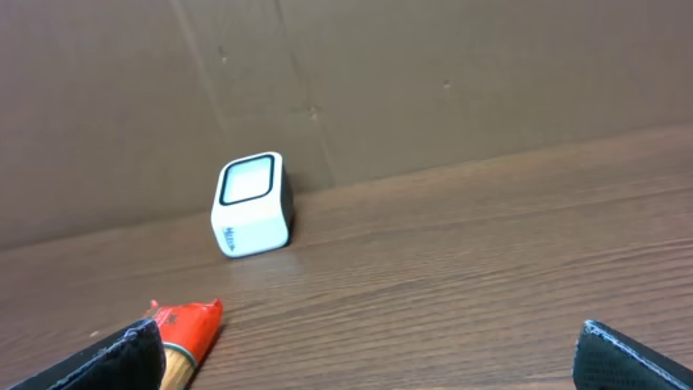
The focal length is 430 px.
quick check: the spot at column 177, row 233 or the spot at column 299, row 239 closer to cam?
[A] the spot at column 299, row 239 [B] the spot at column 177, row 233
A

Which is nearer to us in this shot, the spot at column 373, row 313 or the spot at column 124, row 231?
[A] the spot at column 124, row 231 [B] the spot at column 373, row 313
B

Estimate how far from the lens the spot at column 138, row 290 is.
[A] 1029 mm [B] 149 mm [C] 283 mm [D] 540 mm
D

How far is the spot at column 264, row 50 from me, looking through this camera?
[A] 1173 mm [B] 592 mm
B

